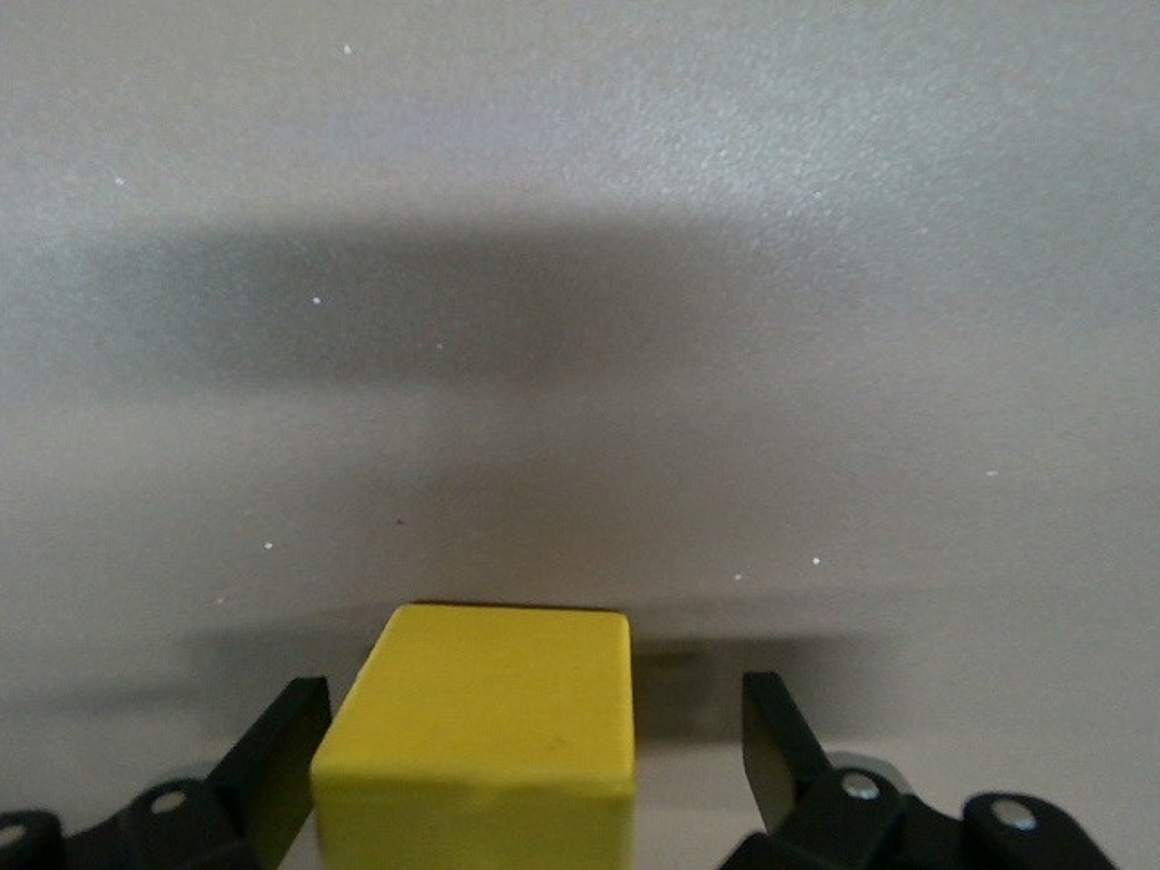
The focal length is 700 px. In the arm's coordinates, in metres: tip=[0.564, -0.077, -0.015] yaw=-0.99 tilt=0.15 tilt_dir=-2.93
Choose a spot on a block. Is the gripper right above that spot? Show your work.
Block: pixel (481, 727)
Spot straight below the gripper: (538, 693)
Error right in the image ~ -0.005 m
Error up in the image ~ 0.022 m (measured in the arm's xy plane; from this camera angle, the point appears below the landing spot)
Image right, in the arm's axes = (cos(yaw), sin(yaw)) = (cos(-0.99), sin(-0.99)) = (0.549, -0.836)
Image up, in the arm's axes = (-sin(yaw), cos(yaw)) = (0.836, 0.549)
Move = error right * image right + error up * image up = -0.005 * (0.549, -0.836) + 0.022 * (0.836, 0.549) = (0.016, 0.016) m
Goal = tip + move = (0.564, -0.077) + (0.016, 0.016) = (0.580, -0.061) m
Distance to move = sqrt(0.016**2 + 0.016**2) = 0.023 m
Lined up (within 0.02 m)? 0.023 >= 0.02, so no
